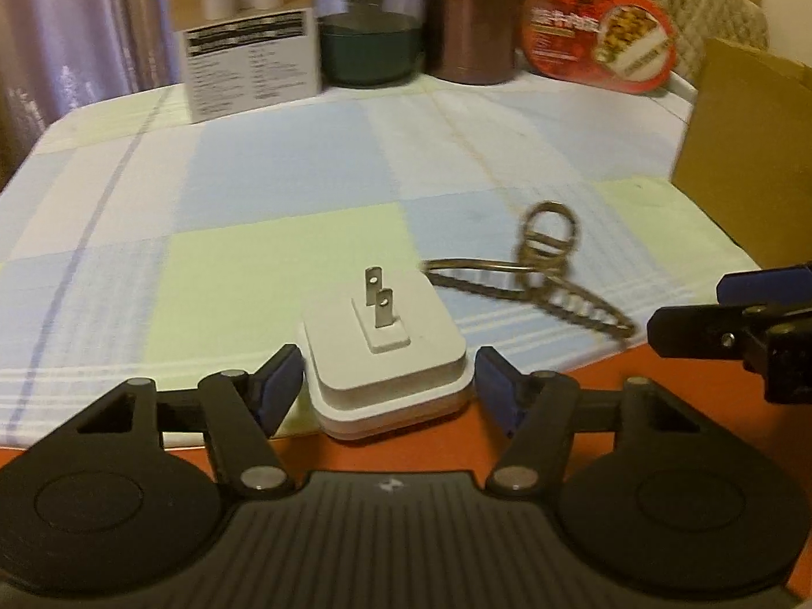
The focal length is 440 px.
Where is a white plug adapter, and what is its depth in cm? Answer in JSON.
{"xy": [387, 362], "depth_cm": 14.1}
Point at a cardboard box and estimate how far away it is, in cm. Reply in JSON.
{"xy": [749, 122], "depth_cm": 20.6}
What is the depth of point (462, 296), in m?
0.211
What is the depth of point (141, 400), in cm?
7.9
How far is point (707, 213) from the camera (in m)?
0.265
